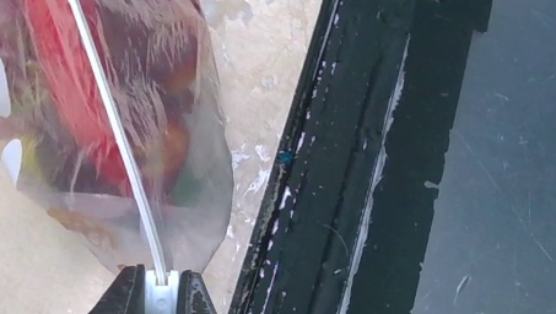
From the camera's viewpoint, the farther of the spot at pixel x=308, y=97 and the spot at pixel x=70, y=263 is the spot at pixel x=308, y=97.
The depth of the spot at pixel x=93, y=282 is 341 mm.
From the spot at pixel x=93, y=282 to the spot at pixel x=511, y=98 it is 357 mm.
